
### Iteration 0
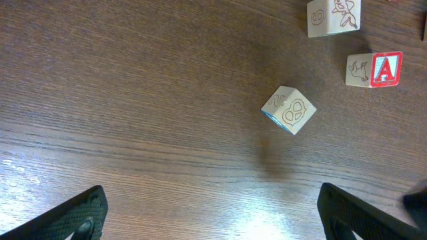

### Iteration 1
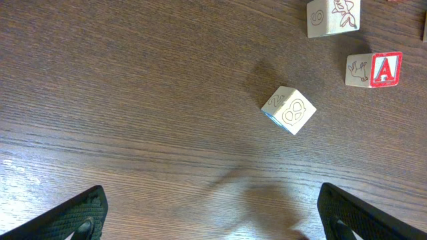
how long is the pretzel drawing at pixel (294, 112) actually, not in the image Around 2.3 centimeters long.
